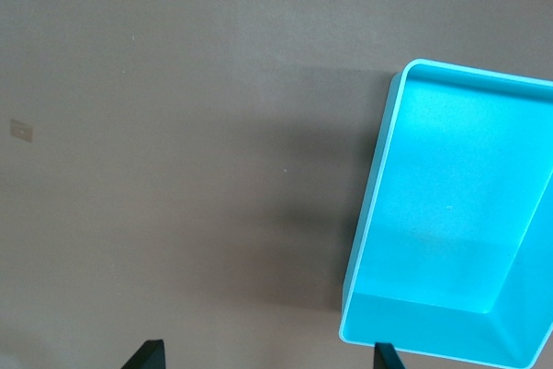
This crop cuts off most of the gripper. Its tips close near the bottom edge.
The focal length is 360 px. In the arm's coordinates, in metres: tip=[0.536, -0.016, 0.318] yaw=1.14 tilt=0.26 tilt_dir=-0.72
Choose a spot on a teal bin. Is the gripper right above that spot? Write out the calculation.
Teal bin: pixel (468, 259)
Going straight down, the gripper lands at: (303, 180)
Gap right in the picture ≈ 0.228 m
Gap up in the picture ≈ -0.109 m
Picture right, in the arm's axes = (cos(yaw), sin(yaw)) = (cos(1.14), sin(1.14)) = (0.418, 0.909)
Picture up, in the arm's axes = (-sin(yaw), cos(yaw)) = (-0.909, 0.418)
Move = gap right · picture right + gap up · picture up = 0.228 · (0.418, 0.909) + (-0.109) · (-0.909, 0.418) = (0.194, 0.162) m
Goal = tip + move = (0.536, -0.016) + (0.194, 0.162) = (0.730, 0.146) m
Distance to move = √(0.194² + 0.162²) = 0.253 m
Lined up (within 0.02 m)? 0.253 ≥ 0.02, so no
